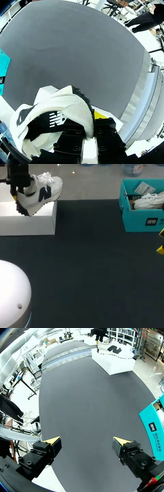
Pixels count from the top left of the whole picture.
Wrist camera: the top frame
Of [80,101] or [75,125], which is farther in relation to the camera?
[80,101]

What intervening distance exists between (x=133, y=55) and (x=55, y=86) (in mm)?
566

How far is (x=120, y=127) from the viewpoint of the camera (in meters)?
0.252

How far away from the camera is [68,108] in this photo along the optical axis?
0.084 metres

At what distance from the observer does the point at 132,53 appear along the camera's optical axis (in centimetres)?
41.3

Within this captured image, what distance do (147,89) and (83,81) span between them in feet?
2.204

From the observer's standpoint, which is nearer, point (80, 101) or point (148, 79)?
point (80, 101)

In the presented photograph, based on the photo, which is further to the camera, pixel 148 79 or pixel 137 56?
pixel 148 79

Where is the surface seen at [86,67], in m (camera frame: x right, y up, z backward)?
(0.023, 0.073, -0.369)

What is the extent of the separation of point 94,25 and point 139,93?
0.607 metres

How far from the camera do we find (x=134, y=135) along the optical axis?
0.465 meters

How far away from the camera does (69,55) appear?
0.356 m

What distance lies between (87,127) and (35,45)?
468mm

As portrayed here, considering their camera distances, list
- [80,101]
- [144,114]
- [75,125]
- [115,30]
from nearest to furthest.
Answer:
1. [75,125]
2. [80,101]
3. [115,30]
4. [144,114]

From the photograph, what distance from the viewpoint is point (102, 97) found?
385 millimetres

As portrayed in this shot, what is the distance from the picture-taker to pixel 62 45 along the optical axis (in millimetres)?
349

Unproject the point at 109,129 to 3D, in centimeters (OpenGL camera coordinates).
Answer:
(3.1, -5.6, -6.7)

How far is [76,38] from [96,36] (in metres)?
0.120

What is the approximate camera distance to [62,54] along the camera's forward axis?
1.151 ft

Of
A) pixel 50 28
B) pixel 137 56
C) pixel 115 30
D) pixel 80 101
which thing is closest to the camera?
pixel 80 101

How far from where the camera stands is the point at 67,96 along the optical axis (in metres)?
0.106

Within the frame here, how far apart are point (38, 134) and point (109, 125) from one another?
0.118 metres

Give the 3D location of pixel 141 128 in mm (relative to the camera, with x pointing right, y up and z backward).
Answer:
(670, -542, -476)
